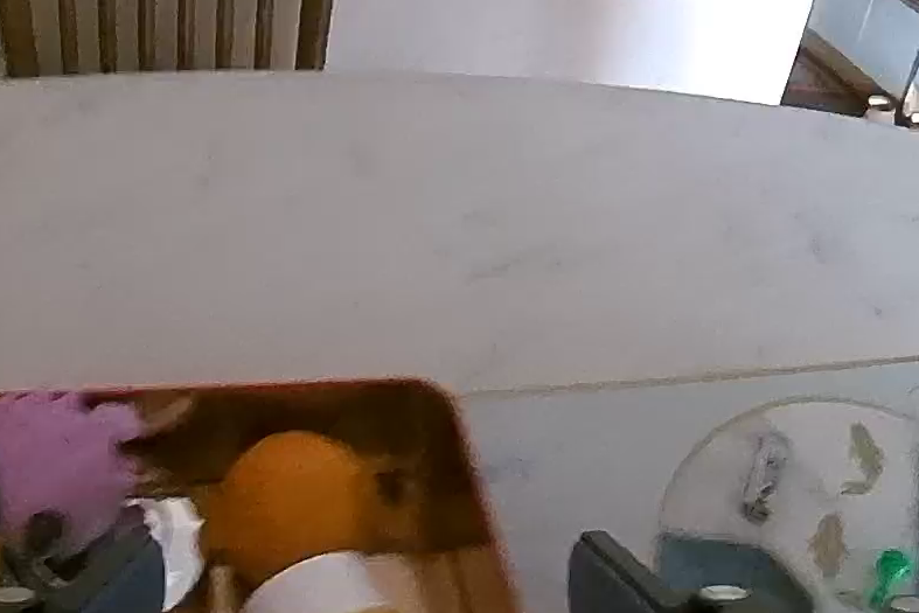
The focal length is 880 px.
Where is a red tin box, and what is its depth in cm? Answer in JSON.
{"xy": [458, 500], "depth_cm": 28.4}
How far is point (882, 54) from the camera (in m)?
2.488
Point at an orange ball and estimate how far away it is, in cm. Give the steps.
Position in the image: (303, 496)
Endpoints: (206, 529), (373, 475)
Apparent size = √((373 − 206)² + (529 − 475)²) = 176 px
True size ≈ 5.7 cm
Depth = focal length × true size ÷ apparent size = 880 × 5.7 ÷ 176 = 28.5 cm
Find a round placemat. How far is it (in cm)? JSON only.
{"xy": [822, 450], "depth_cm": 37.6}
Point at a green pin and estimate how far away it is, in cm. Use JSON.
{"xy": [892, 572], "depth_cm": 31.4}
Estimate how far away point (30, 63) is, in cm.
107.8
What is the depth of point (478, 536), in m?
0.267
